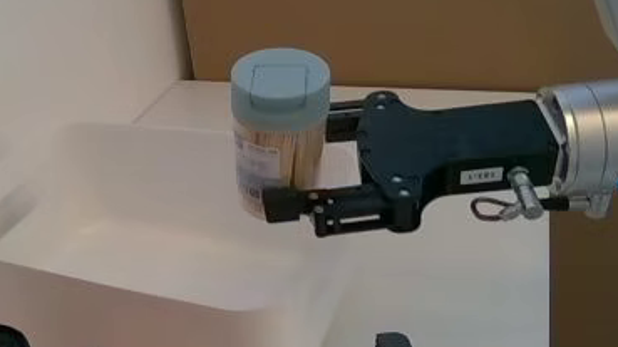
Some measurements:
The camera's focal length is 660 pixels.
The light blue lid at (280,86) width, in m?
Approximately 0.048m
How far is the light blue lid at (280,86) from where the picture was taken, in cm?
Approximately 32.7cm
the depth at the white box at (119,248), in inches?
Approximately 24.4in
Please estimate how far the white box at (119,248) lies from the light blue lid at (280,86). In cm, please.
Approximately 34.1cm
